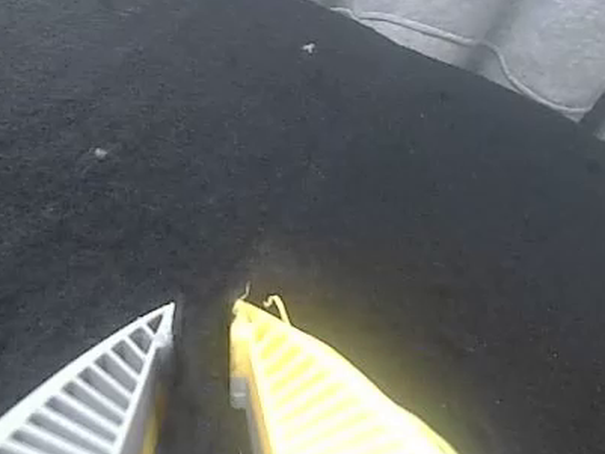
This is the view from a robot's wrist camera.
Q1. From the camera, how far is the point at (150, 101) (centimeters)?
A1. The camera is 30.8 cm from the point at (150, 101).

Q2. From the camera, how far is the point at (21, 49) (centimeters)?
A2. The camera is 30.1 cm from the point at (21, 49).

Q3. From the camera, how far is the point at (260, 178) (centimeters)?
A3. The camera is 30.0 cm from the point at (260, 178).

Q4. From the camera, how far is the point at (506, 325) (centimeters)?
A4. The camera is 29.4 cm from the point at (506, 325).

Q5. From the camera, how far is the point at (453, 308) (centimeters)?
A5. The camera is 28.9 cm from the point at (453, 308).

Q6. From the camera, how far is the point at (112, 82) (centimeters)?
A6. The camera is 30.8 cm from the point at (112, 82).

